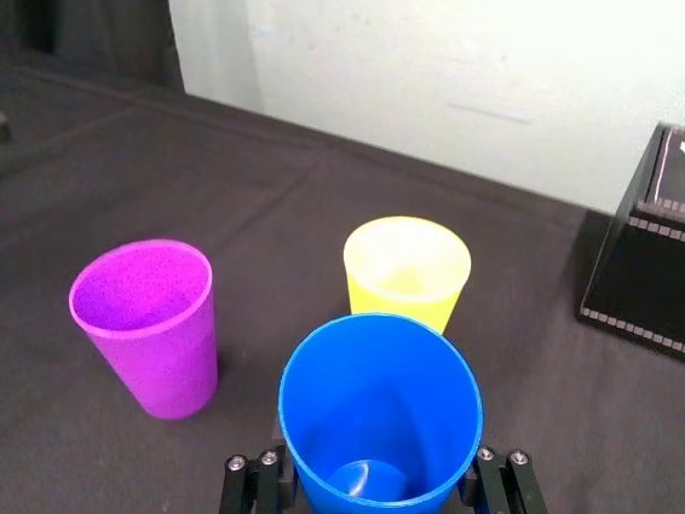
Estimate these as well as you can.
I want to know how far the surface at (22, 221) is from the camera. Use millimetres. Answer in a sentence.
From the lens, the surface at (22, 221) is about 395 millimetres away.
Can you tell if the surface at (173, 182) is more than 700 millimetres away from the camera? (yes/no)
No.
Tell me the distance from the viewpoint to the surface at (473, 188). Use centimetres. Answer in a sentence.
The camera sees the surface at (473, 188) at a depth of 44.5 centimetres.
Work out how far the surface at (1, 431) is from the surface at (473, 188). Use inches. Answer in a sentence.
The actual distance between the surface at (1, 431) and the surface at (473, 188) is close to 15.5 inches.
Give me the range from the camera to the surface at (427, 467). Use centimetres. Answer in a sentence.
The surface at (427, 467) appears at a camera distance of 17.6 centimetres.
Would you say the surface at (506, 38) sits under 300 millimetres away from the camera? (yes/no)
No.
